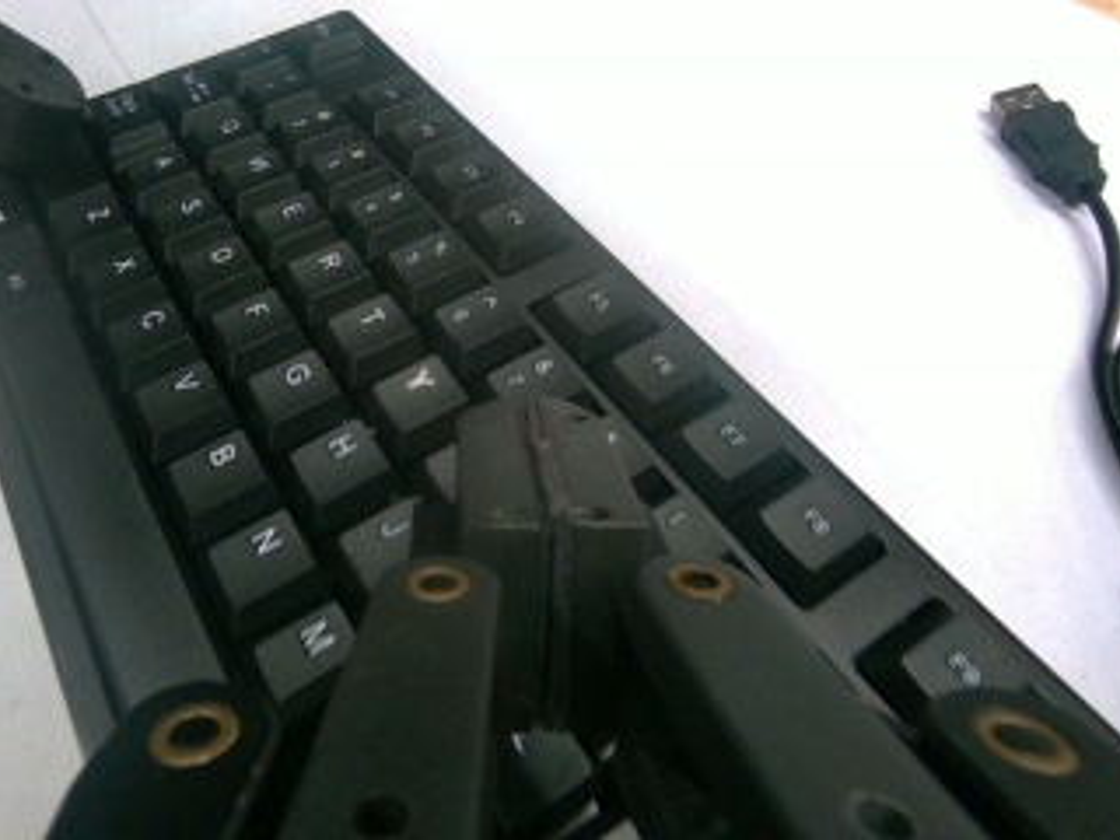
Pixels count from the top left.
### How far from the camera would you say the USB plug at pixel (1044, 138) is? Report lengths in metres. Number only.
0.206

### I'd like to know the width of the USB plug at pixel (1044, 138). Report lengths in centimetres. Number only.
1.6

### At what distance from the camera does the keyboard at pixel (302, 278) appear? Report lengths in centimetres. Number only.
15.6

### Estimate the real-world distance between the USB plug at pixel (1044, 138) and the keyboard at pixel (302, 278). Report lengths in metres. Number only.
0.204

